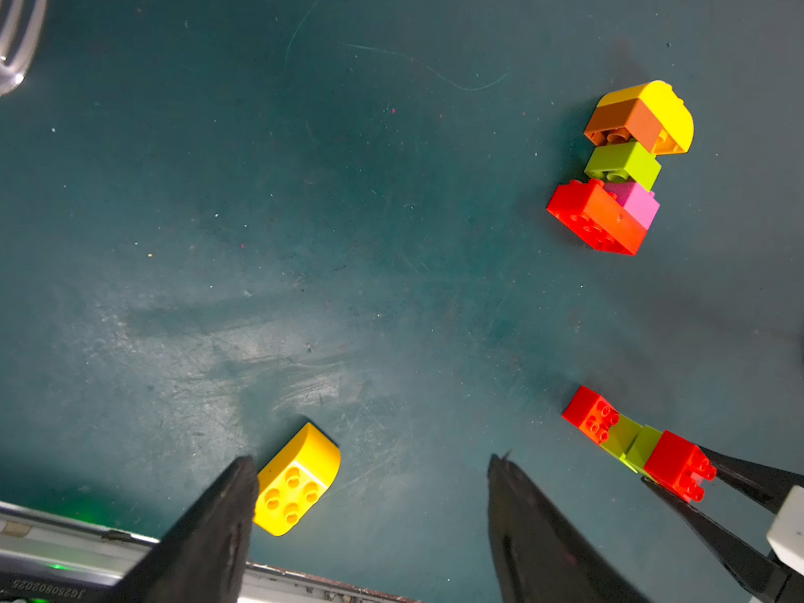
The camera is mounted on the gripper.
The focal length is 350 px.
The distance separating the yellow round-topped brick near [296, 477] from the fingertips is 12.8 cm.
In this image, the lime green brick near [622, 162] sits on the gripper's right.
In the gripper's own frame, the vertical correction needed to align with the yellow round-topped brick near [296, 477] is 9.7 cm down.
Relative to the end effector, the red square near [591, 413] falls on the right.
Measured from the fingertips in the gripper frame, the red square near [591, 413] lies 17.7 cm right, 12.7 cm down and 14.5 cm forward.
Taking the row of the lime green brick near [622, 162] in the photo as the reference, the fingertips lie below it.
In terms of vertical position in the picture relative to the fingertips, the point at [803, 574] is further down.
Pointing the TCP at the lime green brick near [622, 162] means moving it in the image up.
